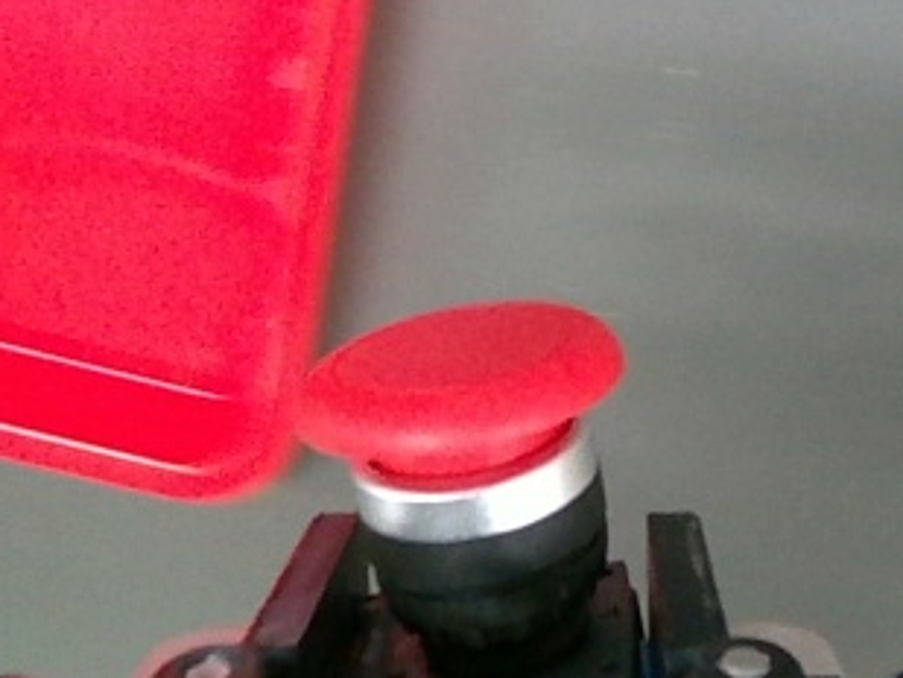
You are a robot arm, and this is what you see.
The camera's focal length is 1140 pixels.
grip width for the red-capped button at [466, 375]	3.8 centimetres
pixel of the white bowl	not in frame
